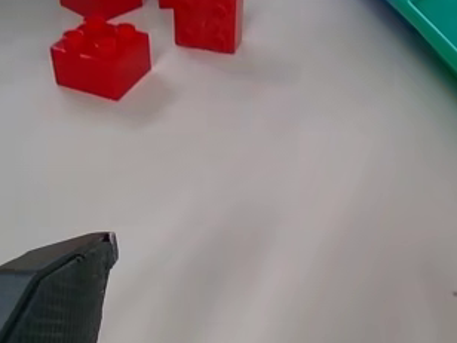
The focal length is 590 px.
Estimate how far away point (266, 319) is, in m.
0.179
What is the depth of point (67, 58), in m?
0.251
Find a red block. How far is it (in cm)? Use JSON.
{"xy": [100, 58], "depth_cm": 24.8}
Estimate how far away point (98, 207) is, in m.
0.209
